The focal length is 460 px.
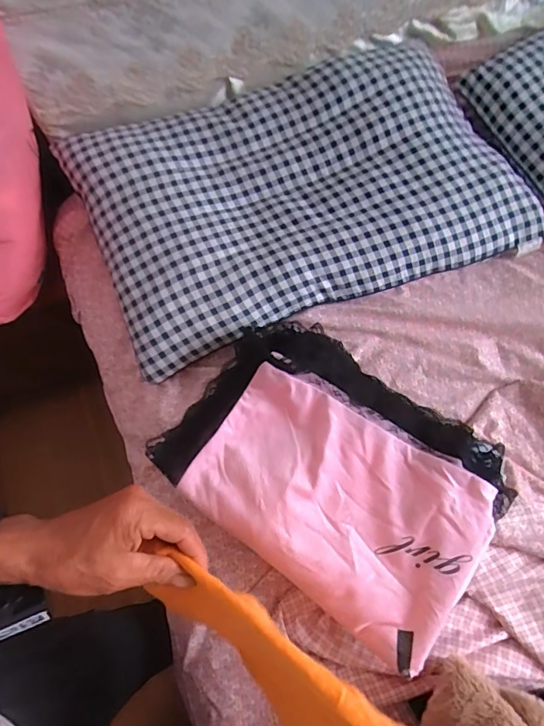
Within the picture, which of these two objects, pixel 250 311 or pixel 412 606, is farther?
pixel 250 311

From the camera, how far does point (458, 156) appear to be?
698 mm

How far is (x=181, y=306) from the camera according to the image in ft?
2.212

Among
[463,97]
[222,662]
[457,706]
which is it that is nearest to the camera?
[457,706]

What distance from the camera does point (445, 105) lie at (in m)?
0.500

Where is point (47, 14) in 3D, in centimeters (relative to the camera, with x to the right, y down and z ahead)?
(-32.7, -50.8, 69.0)

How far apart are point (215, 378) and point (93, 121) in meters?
0.530

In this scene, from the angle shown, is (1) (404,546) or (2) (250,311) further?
(2) (250,311)

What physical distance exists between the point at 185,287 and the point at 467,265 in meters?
0.424

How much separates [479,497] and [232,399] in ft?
1.081

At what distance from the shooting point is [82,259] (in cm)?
80.7

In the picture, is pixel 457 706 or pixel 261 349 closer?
pixel 457 706

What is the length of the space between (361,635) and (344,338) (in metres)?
0.399

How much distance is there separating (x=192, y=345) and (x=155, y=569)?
1.274 ft

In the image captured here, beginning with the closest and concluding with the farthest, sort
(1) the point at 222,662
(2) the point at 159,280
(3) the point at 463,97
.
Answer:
1. (1) the point at 222,662
2. (2) the point at 159,280
3. (3) the point at 463,97

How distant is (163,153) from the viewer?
0.762 metres

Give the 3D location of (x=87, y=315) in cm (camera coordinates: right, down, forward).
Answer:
(-31.1, -7.9, 77.9)

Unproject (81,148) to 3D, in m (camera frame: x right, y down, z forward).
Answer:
(-0.305, -0.343, 0.750)

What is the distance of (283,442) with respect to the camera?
0.592 metres

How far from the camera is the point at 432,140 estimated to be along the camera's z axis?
0.698m

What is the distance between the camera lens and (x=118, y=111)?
32.67 inches

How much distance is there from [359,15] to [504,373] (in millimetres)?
633

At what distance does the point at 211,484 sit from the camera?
1.896ft
